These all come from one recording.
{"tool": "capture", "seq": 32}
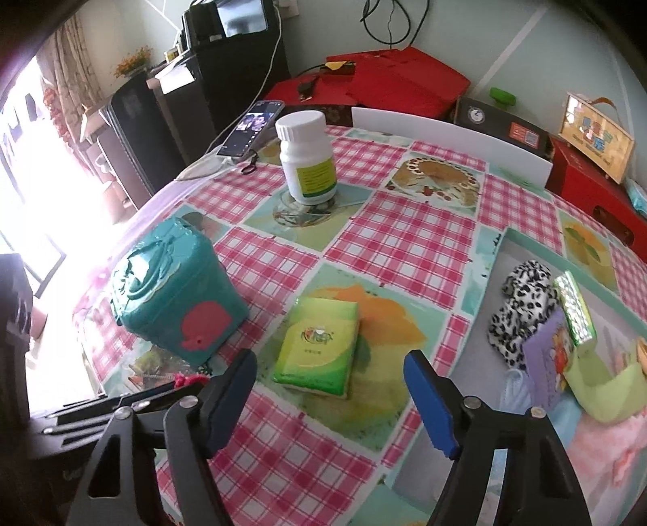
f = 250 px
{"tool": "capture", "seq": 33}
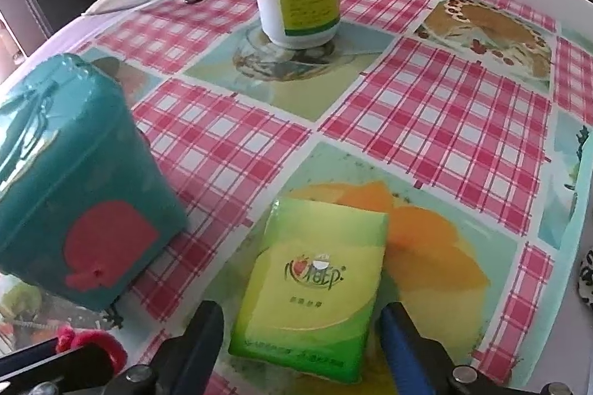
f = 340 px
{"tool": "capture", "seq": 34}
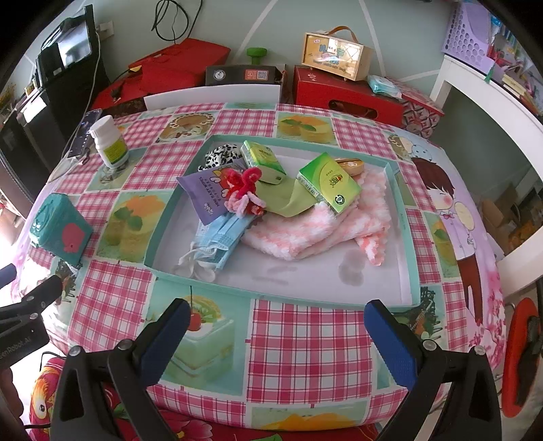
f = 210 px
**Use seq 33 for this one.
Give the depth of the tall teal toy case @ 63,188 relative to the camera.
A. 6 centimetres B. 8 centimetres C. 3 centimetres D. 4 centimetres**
B. 8 centimetres

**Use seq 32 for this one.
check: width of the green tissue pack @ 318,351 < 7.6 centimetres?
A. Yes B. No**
A. Yes

